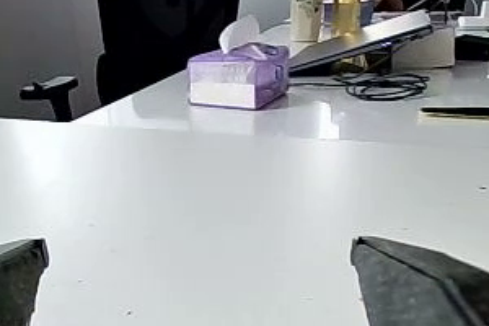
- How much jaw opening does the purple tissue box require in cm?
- 7.0cm.
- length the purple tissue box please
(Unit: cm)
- 12.8cm.
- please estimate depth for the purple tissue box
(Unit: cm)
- 59.0cm.
